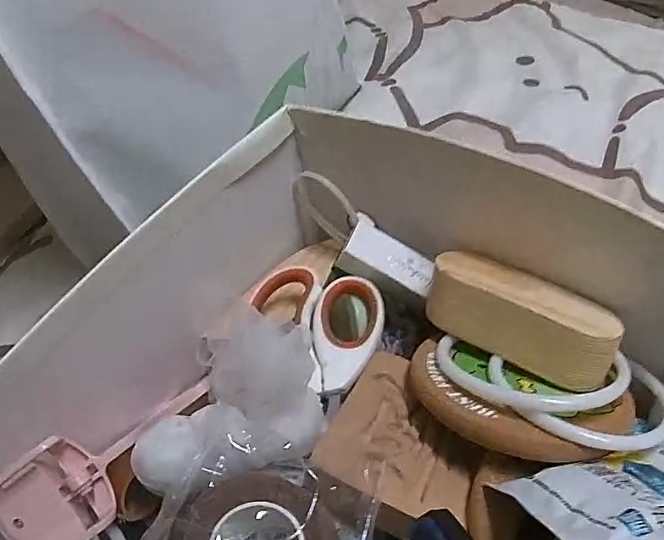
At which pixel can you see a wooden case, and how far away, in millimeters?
(527,318), 197 millimeters

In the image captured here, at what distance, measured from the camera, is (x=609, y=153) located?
357mm

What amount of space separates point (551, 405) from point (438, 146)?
0.111 metres

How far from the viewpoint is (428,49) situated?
49.0 cm

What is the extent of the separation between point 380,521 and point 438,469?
0.028 meters

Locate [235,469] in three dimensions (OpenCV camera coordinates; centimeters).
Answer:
(-3.1, 6.7, 16.4)

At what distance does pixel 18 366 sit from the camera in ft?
0.548

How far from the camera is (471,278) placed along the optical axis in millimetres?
215

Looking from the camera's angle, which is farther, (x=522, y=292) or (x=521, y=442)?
(x=522, y=292)

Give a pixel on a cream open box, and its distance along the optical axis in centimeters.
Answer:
(535, 208), 20.2 centimeters

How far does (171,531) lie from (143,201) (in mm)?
198

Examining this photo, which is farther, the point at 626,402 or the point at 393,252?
the point at 393,252

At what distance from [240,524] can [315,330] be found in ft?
0.334

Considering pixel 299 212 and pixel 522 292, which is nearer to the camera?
pixel 522 292

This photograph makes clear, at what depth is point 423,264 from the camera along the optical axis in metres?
0.248

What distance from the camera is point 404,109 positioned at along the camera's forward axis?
0.425m

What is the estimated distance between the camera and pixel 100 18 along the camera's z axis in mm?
229

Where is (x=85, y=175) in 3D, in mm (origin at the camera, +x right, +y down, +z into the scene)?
(-128, -55, 256)

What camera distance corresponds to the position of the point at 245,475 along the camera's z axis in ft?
0.494
